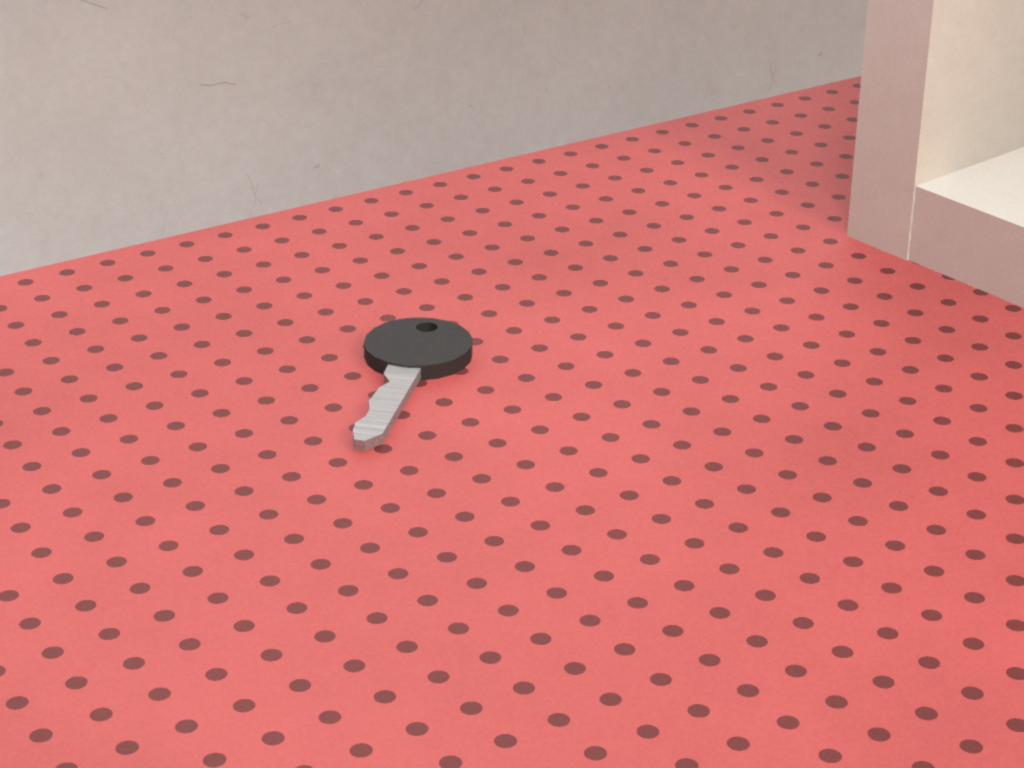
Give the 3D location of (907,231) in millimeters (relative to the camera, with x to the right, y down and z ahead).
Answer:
(78, -30, 407)

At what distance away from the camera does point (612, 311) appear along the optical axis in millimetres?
387

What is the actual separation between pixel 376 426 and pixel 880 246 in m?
0.125

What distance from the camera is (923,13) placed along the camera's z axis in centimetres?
38.7

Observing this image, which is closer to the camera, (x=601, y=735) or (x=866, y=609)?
(x=601, y=735)

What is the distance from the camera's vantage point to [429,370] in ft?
1.186

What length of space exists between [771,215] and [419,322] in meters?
0.091

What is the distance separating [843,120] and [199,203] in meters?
0.250

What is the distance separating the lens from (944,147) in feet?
1.324

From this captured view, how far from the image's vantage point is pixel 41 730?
27.3cm

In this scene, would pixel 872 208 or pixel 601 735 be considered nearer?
pixel 601 735

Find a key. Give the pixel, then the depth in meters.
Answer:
[407,365], 0.361 meters

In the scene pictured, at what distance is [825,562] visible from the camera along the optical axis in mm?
311

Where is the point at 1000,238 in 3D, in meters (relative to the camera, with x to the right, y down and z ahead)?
(0.092, -0.027, 0.390)

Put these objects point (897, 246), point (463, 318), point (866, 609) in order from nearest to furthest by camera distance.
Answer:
point (866, 609)
point (463, 318)
point (897, 246)

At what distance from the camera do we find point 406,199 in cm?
43.5

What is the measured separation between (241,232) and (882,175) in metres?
0.129

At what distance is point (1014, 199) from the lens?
39.6 centimetres
